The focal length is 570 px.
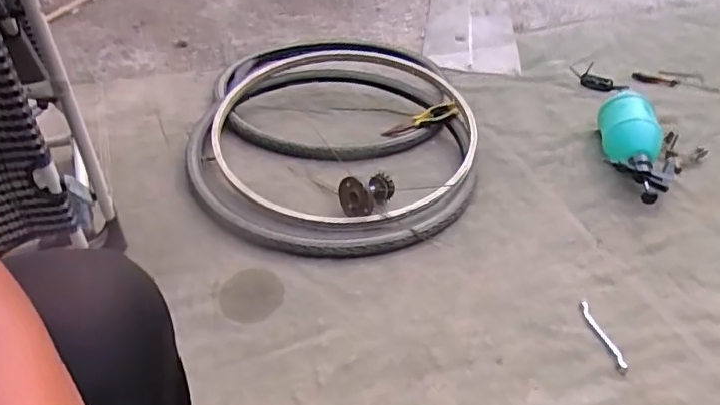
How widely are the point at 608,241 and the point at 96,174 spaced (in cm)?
93.0

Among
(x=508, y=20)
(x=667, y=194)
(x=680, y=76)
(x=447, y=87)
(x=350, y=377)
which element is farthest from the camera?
(x=508, y=20)

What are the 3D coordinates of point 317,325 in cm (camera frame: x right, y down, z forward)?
(-6.9, 19.9, 93.2)

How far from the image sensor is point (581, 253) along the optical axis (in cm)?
106.6

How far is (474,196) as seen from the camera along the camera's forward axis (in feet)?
3.81

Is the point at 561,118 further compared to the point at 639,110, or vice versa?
the point at 561,118

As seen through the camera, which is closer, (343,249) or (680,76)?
(343,249)

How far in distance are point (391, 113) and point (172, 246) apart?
0.63 m

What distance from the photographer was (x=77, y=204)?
0.82 meters

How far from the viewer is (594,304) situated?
0.99 meters

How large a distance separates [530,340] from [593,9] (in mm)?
1562

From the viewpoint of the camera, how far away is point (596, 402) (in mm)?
847

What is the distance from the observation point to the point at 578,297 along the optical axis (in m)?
0.99

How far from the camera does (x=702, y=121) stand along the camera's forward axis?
138.5 centimetres

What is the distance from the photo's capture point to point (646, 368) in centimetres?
89.5

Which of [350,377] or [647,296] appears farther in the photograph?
[647,296]

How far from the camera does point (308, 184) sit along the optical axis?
4.007 ft

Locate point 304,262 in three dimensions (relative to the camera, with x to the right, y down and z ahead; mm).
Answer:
(-104, 111, 1069)

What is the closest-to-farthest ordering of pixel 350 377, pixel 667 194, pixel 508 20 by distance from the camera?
pixel 350 377 → pixel 667 194 → pixel 508 20

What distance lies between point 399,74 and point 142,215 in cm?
68.9

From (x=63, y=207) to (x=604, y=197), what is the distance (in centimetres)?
98.9

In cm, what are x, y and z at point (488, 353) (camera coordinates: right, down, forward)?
(20.5, 24.0, 91.3)

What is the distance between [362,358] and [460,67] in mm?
961
